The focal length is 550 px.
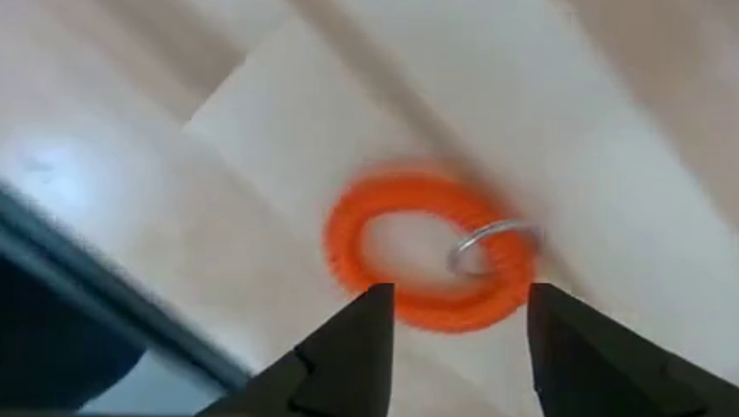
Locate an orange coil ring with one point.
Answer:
(429, 248)

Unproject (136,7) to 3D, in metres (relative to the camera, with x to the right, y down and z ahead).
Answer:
(-0.053, -0.046, 0.129)

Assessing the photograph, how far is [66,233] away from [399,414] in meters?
0.12

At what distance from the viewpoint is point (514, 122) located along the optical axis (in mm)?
129

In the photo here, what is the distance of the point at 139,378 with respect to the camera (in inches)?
7.56

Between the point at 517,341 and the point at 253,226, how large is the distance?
0.279 ft

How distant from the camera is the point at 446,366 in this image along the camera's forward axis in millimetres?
173

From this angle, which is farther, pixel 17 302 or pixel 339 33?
pixel 17 302

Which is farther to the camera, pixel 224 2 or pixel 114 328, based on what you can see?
pixel 114 328

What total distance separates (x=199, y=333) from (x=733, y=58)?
0.17 meters

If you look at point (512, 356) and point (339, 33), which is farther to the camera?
point (512, 356)

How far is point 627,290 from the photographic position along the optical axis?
0.486ft

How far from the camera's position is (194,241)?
162 millimetres

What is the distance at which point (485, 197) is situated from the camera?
0.14 meters

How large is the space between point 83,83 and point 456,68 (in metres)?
0.09

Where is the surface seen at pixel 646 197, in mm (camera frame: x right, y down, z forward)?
(70, -3, 133)

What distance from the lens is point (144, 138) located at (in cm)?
14.7

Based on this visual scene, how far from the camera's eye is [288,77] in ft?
0.43
